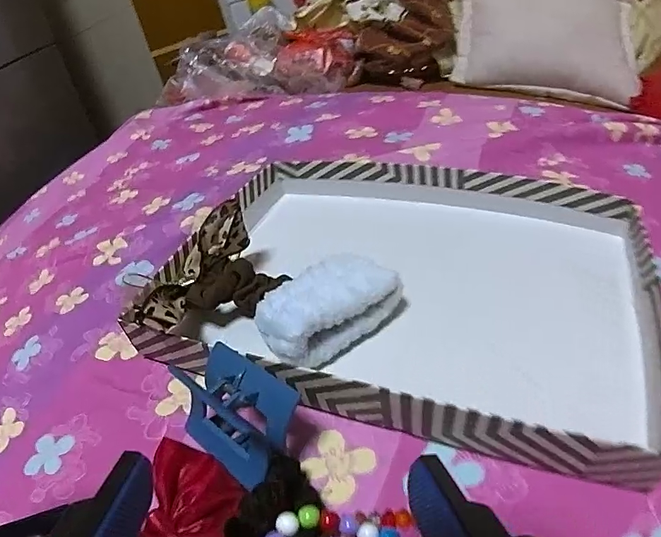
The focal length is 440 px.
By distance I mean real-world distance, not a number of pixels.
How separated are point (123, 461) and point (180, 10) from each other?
149.0cm

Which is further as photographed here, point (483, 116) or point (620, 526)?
point (483, 116)

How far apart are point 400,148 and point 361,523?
42.4 cm

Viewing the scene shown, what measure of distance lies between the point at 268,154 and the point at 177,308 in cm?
33.4

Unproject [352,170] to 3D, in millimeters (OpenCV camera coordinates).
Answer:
(21, -90, 389)

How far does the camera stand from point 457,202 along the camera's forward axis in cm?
36.1

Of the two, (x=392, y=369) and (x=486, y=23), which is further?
(x=486, y=23)

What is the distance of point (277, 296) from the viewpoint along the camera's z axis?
0.252 m

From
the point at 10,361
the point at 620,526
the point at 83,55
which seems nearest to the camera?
the point at 620,526

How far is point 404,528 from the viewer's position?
0.539 feet

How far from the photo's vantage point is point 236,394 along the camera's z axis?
191 millimetres

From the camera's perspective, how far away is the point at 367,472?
0.633ft

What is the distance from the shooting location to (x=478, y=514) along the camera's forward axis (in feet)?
0.270

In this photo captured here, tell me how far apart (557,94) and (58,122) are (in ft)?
4.697

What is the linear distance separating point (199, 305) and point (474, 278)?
0.615 feet

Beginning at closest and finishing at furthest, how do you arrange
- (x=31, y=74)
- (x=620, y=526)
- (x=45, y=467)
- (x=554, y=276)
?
(x=620, y=526)
(x=45, y=467)
(x=554, y=276)
(x=31, y=74)

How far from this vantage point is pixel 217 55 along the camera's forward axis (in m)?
0.923

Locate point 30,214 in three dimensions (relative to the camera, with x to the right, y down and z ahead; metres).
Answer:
(-0.506, -0.117, 0.613)

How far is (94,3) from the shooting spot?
1.275 m

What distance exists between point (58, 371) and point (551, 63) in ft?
3.078

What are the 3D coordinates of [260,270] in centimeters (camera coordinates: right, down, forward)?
(-5.5, 0.1, 33.6)

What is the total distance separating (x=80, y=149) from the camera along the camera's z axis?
4.283 ft

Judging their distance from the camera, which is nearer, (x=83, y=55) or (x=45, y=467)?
(x=45, y=467)
